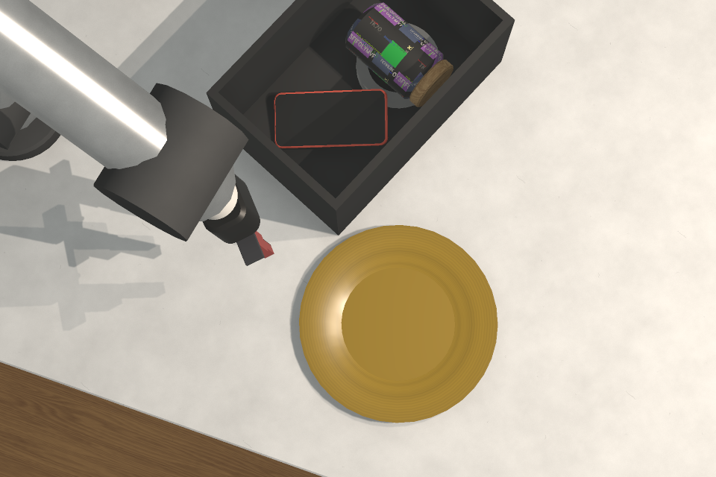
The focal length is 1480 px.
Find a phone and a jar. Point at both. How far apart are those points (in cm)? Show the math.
Phone: pixel (331, 118), depth ≈ 181.1 cm
Jar: pixel (397, 54), depth ≈ 175.4 cm
Gap in the image plane ≈ 10.7 cm
Depth gap = 181.1 - 175.4 = 5.7 cm
Distance = √(gap in the image plane² + depth gap²) = √(10.7² + 5.7²) = 12.1 cm
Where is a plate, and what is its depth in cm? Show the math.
Position in the image: (398, 323)
Edge pixels: (328, 253), (468, 393)
Size in pixels = √((468 - 328)² + (393 - 253)²) = 198 px
Physical size ≈ 23.8 cm
Distance from the camera = focal length × physical size / size in pixels = 1480 × 23.8 / 198 = 177.9 cm
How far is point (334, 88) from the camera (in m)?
1.846
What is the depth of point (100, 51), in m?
1.858
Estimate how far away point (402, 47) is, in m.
1.754
